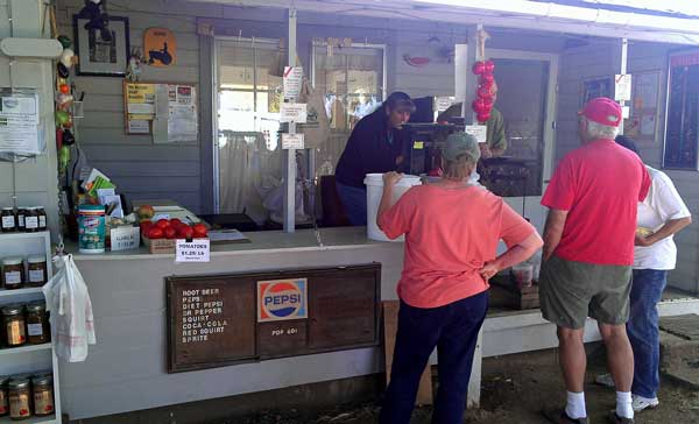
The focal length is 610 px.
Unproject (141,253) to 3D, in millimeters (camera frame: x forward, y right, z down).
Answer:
(3049, -1044, 208)

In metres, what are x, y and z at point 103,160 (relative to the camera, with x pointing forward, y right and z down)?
(5.18, -2.10, -0.44)

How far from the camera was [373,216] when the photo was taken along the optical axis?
356 cm

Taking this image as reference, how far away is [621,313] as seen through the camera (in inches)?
129

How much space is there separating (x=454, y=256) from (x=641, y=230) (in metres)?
1.47

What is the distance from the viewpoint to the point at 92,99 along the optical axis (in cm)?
508

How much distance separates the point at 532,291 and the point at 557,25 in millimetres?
1807

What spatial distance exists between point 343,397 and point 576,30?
9.13ft

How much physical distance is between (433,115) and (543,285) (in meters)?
1.62

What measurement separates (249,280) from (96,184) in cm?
98

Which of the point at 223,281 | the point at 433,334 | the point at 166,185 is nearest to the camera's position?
the point at 433,334

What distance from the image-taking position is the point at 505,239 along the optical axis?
277cm

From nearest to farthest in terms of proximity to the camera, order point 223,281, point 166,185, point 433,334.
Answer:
point 433,334, point 223,281, point 166,185

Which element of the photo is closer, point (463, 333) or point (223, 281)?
point (463, 333)

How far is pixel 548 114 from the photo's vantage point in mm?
6641

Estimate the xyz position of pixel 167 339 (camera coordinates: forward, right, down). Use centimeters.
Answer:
(312, -94, 65)

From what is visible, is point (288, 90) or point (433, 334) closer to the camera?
point (433, 334)

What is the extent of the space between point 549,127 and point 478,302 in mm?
4491

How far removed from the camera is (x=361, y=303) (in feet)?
11.7

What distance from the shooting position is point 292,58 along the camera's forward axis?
11.3 feet

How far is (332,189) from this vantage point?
18.0 feet

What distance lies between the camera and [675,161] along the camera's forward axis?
5.50m

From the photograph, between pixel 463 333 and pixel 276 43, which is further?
pixel 276 43
